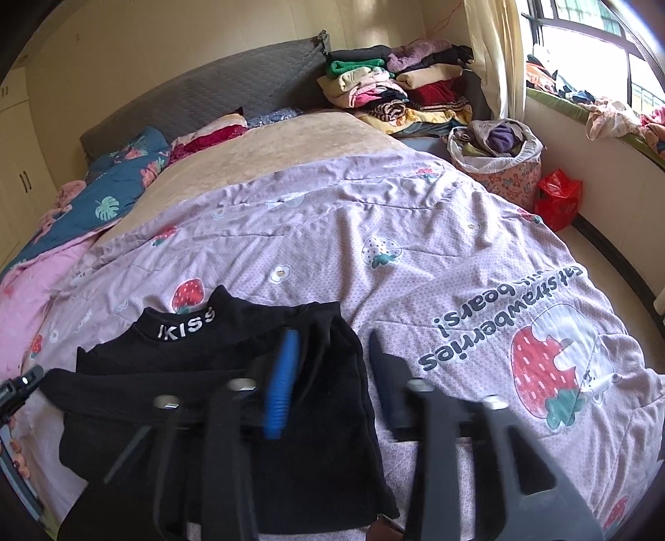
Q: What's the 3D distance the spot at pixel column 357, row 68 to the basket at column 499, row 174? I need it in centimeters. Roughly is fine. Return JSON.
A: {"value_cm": 98}
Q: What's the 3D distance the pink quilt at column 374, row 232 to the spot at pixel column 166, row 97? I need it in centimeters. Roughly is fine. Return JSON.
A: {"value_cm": 200}
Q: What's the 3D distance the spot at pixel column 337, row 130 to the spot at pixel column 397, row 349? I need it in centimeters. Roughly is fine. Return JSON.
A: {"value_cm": 93}
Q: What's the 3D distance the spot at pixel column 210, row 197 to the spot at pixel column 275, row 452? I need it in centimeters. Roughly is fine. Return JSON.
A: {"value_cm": 54}
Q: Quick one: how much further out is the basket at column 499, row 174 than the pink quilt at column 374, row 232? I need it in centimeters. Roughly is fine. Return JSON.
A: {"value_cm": 62}
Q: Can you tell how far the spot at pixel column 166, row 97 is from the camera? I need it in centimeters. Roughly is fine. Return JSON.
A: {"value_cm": 126}
